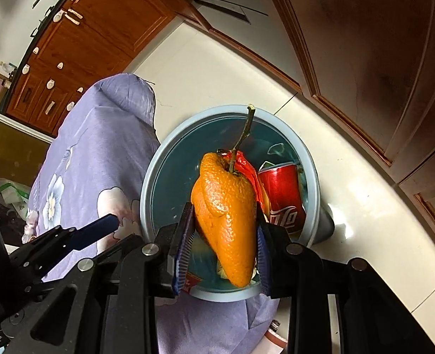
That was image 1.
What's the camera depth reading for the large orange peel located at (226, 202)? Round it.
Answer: Roughly 9 cm
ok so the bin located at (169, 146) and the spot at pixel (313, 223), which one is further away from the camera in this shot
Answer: The bin located at (169, 146)
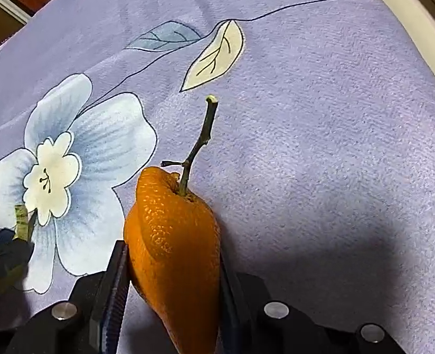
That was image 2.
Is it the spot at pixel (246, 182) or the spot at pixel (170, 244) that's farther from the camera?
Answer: The spot at pixel (246, 182)
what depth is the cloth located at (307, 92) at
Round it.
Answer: Roughly 15 cm
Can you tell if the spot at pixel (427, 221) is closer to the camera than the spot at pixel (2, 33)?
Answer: Yes
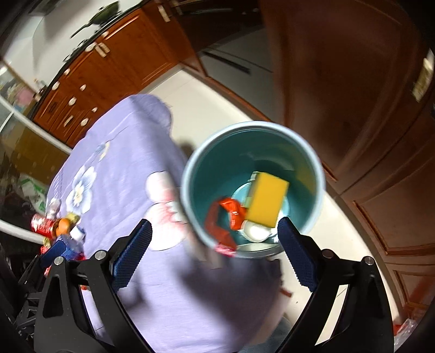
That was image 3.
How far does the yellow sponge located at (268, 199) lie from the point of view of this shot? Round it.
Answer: Roughly 35 cm
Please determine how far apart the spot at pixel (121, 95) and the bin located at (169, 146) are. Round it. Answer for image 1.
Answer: Roughly 29 cm
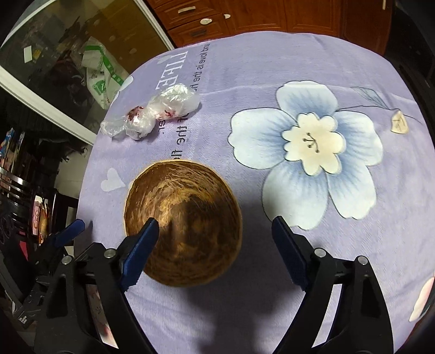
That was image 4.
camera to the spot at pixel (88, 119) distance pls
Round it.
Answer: Roughly 133 cm
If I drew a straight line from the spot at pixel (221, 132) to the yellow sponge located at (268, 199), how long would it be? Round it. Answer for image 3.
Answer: Roughly 17 cm
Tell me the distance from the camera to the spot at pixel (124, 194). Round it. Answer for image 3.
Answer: Roughly 26 cm
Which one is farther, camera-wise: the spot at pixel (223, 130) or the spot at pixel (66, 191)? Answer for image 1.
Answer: The spot at pixel (66, 191)
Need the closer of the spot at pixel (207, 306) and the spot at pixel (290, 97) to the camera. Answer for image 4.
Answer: The spot at pixel (207, 306)
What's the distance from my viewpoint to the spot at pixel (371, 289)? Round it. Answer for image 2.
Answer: Roughly 12 cm
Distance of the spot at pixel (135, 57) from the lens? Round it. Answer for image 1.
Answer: Roughly 123 cm
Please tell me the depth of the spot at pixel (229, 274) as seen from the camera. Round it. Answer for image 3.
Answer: Roughly 21 cm
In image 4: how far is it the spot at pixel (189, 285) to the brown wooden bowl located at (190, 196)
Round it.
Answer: Roughly 8 cm
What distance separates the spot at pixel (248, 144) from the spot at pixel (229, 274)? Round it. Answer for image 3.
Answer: Roughly 24 cm
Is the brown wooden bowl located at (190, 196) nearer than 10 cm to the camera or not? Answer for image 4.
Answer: No
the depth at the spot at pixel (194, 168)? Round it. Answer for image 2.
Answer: Roughly 16 cm
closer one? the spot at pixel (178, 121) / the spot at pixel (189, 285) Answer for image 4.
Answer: The spot at pixel (189, 285)
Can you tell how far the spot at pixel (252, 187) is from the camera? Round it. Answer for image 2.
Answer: Roughly 15 cm
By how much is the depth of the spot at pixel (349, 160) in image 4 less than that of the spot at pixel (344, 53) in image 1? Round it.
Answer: 12 cm
